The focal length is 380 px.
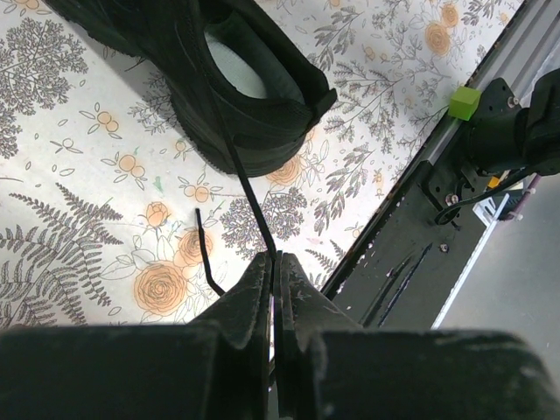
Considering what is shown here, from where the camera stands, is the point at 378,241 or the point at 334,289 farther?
the point at 378,241

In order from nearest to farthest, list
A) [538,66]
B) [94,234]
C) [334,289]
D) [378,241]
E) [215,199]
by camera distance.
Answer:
[94,234] < [215,199] < [334,289] < [378,241] < [538,66]

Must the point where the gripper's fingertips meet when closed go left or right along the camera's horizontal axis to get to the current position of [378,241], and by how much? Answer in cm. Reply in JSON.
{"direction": "right", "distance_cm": 10.1}

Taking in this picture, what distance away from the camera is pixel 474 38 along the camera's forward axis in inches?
18.36

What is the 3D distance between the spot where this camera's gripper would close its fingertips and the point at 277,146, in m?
0.133

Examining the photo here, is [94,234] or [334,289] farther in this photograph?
[334,289]

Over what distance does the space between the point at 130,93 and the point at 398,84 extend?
0.274m

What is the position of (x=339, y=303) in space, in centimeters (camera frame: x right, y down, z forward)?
(5.6, 8.9, 35.7)

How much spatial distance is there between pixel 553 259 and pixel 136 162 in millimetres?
539

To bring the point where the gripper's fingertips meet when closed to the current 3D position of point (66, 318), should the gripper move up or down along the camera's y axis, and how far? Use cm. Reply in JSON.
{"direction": "down", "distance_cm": 5.6}

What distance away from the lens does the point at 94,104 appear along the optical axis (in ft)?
0.914

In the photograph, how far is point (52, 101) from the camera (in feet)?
0.877

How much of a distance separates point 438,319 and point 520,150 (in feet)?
0.646

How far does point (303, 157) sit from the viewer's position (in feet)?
1.153

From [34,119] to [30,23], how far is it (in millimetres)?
69

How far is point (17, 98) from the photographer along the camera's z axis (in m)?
0.259

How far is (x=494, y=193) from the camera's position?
1.461ft

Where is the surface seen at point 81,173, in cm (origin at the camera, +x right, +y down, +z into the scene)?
(-14.3, -2.6, 27.2)

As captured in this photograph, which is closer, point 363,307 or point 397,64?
point 363,307

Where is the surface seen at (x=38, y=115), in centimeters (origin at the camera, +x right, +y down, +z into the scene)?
(-16.9, -6.6, 26.3)

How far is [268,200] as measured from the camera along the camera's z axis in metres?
0.334

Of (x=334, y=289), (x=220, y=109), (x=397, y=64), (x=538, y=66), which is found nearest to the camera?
(x=220, y=109)

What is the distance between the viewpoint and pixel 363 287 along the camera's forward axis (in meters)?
0.370

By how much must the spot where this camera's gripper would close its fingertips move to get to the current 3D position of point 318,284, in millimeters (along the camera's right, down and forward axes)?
(37, 49, 201)

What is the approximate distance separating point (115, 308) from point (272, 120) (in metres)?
0.177

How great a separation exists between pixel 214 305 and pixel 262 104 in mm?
179

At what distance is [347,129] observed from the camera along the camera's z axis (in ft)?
1.230
